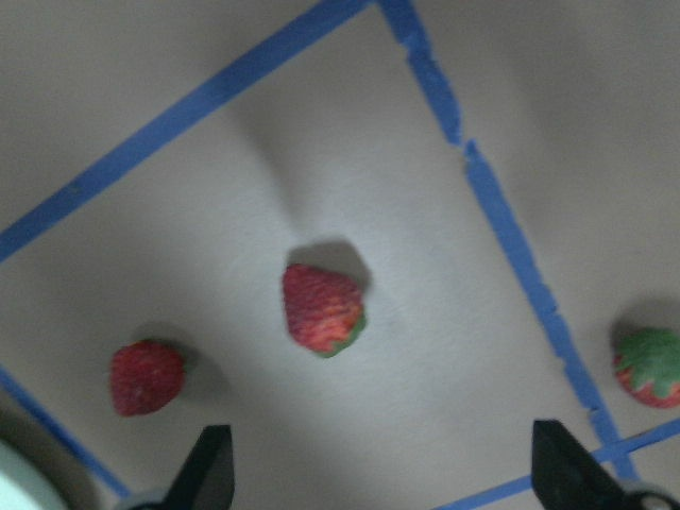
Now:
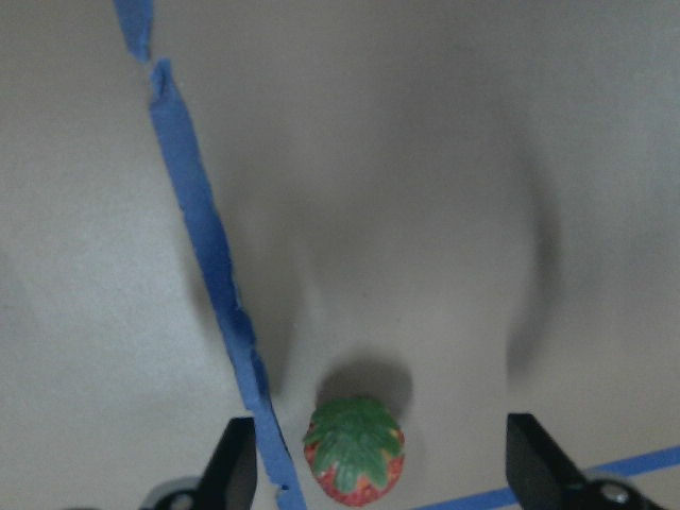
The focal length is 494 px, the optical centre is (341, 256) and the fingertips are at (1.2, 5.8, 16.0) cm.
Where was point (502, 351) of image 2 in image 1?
out of view
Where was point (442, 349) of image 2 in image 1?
out of view
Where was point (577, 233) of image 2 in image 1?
out of view
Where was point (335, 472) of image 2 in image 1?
[651, 385]
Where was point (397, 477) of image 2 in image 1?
out of view
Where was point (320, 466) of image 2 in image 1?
[637, 384]
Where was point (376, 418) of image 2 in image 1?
[673, 340]
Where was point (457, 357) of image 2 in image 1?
out of view
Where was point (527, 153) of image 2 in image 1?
out of view
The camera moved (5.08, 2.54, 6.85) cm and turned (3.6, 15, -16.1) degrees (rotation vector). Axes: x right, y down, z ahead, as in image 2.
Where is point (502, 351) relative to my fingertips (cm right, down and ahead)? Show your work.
Same point in image 1: out of view, so can't triangulate
Estimated depth ≈ 16.6 cm
Right of the camera = (x - centre x) × depth / focal length = (502 - 341) × 16.6 / 494 = 5.4 cm
Down from the camera = (y - centre y) × depth / focal length = (351 - 256) × 16.6 / 494 = 3.2 cm
Offset = (right, down, depth) - fingertips = (5.4, 3.2, 16.6) - (1.2, 5.8, 16.0) = (4.2, -2.6, 0.6) cm
Between the fingers? no
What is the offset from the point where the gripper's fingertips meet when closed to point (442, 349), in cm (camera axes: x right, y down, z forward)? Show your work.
Same point in image 1: out of view, so can't triangulate
Estimated depth ≈ 16.3 cm
Right of the camera = (x - centre x) × depth / focal length = (442 - 341) × 16.3 / 494 = 3.3 cm
Down from the camera = (y - centre y) × depth / focal length = (349 - 256) × 16.3 / 494 = 3.1 cm
Offset = (right, down, depth) - fingertips = (3.3, 3.1, 16.3) - (1.2, 5.8, 16.0) = (2.1, -2.7, 0.3) cm
Between the fingers? no
